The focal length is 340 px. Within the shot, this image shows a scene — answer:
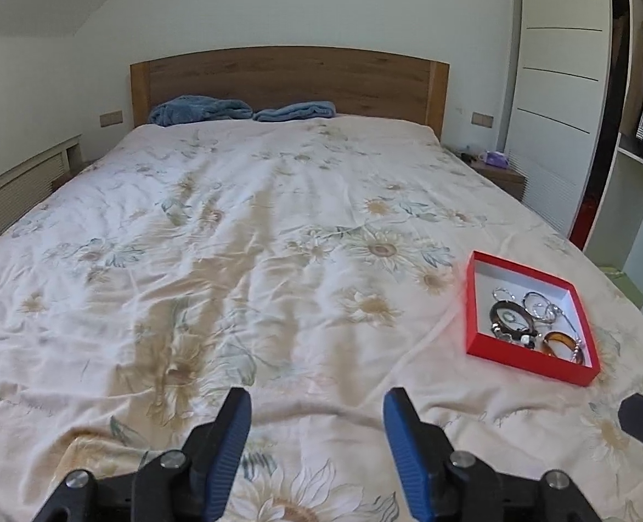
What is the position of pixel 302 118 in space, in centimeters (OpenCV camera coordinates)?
(-9.1, -68.9, 151.8)

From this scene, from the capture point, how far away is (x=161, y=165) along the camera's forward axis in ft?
3.490

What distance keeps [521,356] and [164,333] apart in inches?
17.33

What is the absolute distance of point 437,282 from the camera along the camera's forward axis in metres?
0.504

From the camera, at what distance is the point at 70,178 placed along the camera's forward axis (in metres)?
1.559

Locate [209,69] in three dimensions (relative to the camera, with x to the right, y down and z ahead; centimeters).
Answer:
(-62.7, -112.5, 163.8)

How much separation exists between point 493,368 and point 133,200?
0.881m

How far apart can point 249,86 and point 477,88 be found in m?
1.431

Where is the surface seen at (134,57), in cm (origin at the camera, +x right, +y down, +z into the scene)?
(-110.8, -128.4, 154.1)

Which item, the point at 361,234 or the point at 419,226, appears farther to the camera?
the point at 419,226

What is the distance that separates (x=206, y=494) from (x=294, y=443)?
239mm

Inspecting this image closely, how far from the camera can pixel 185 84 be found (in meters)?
1.655

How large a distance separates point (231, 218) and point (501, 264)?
0.490 m

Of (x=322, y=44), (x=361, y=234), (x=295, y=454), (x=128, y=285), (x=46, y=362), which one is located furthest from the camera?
(x=322, y=44)

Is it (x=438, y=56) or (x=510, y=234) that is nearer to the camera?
(x=510, y=234)

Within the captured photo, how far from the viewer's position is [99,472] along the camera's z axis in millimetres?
192

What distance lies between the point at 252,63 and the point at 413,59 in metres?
0.932

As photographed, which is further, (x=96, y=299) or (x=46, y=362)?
(x=96, y=299)

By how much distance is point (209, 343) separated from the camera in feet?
1.253

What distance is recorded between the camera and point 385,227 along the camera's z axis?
0.662 metres

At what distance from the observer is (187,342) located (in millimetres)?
375

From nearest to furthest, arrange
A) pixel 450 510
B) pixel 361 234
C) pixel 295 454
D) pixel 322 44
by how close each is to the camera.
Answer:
pixel 450 510
pixel 295 454
pixel 361 234
pixel 322 44

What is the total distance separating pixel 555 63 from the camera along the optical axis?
1.340 m
